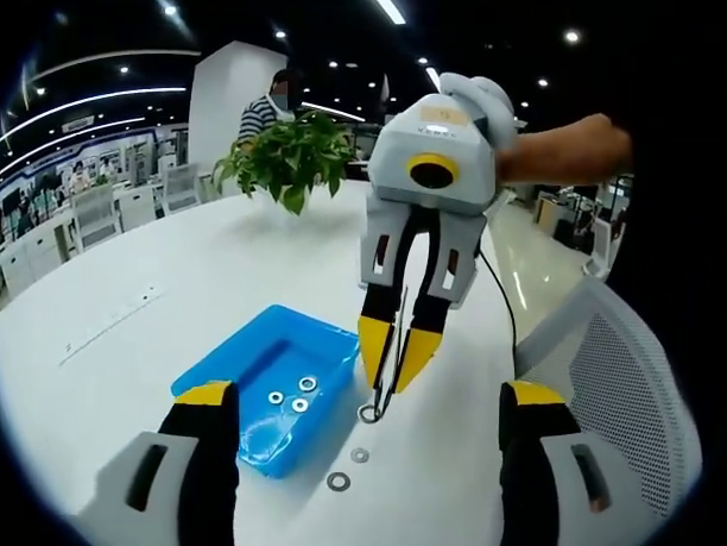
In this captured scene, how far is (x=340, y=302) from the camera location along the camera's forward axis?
0.40 m

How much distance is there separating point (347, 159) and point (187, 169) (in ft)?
8.54

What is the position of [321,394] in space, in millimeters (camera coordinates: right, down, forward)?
(-35, 99, 187)

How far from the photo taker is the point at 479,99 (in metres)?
0.10

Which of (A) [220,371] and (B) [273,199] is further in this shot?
(B) [273,199]

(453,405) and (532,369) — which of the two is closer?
(453,405)

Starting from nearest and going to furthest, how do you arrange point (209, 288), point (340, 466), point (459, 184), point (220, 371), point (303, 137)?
point (459, 184)
point (340, 466)
point (220, 371)
point (209, 288)
point (303, 137)

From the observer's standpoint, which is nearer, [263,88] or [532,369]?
[532,369]

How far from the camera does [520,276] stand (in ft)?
7.76

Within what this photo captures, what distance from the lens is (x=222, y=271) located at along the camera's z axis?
1.469 feet

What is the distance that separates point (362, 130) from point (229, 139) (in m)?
3.27

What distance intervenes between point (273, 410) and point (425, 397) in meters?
0.16

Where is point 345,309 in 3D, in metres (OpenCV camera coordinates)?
(-0.028, 0.056, 0.382)

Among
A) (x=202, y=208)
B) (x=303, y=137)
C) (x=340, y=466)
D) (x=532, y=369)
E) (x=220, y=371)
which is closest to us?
(x=340, y=466)

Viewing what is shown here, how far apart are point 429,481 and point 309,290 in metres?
0.34

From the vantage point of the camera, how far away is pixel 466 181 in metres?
0.12

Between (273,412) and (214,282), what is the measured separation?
302mm

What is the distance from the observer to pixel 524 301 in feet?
6.28

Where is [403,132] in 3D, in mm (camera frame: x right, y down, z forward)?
(19, -66, 105)

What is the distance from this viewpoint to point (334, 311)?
1.239 ft

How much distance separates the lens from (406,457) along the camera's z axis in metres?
0.18

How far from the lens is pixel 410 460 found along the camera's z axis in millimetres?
178

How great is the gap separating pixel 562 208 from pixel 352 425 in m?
5.42
